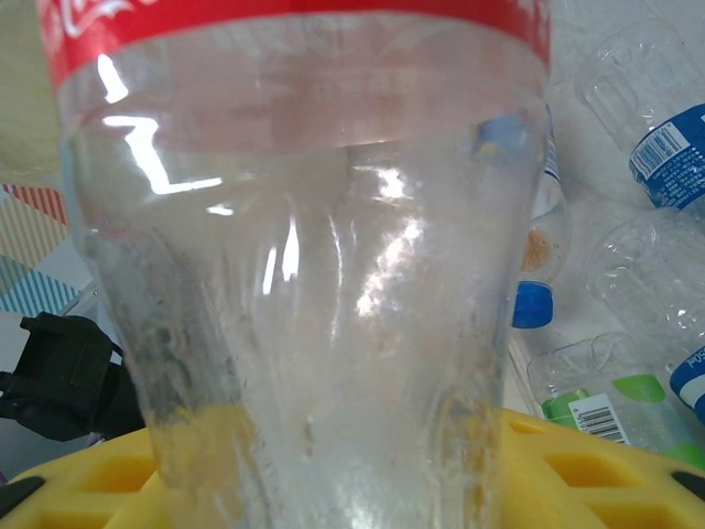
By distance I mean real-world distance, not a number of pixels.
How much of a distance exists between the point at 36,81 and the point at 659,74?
0.367 meters

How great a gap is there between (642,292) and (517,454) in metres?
0.251

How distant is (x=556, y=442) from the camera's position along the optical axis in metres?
0.071

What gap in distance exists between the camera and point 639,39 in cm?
26.2

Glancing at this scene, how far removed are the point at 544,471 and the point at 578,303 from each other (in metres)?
0.249

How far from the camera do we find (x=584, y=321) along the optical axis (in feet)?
0.893

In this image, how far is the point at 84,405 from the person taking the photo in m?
0.340

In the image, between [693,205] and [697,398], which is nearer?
[697,398]

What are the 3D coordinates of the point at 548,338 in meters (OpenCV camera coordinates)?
(0.130, 0.047, 0.279)

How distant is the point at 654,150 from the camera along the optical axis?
24.6 cm

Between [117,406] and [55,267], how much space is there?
0.357 metres

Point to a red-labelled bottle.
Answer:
(310, 244)

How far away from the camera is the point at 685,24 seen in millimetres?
344

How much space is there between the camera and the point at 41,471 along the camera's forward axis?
0.066 m

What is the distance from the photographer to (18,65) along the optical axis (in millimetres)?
242

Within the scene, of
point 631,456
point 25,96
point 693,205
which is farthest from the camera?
point 25,96

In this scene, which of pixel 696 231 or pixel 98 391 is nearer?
pixel 696 231

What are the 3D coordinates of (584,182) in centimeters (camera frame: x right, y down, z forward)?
(17.7, -6.2, 32.1)
